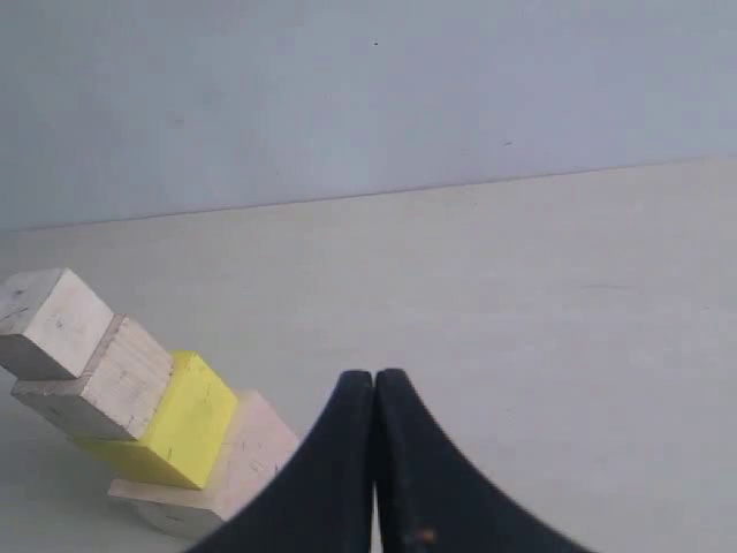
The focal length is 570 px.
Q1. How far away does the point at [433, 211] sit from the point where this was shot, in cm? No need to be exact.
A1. about 57 cm

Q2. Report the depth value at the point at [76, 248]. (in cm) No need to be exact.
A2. about 74 cm

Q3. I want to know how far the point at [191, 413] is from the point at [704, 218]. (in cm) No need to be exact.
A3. about 41 cm

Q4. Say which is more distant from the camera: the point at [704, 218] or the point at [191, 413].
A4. the point at [704, 218]

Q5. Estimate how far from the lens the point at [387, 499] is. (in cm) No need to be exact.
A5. about 9 cm

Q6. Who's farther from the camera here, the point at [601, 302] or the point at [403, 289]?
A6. the point at [403, 289]

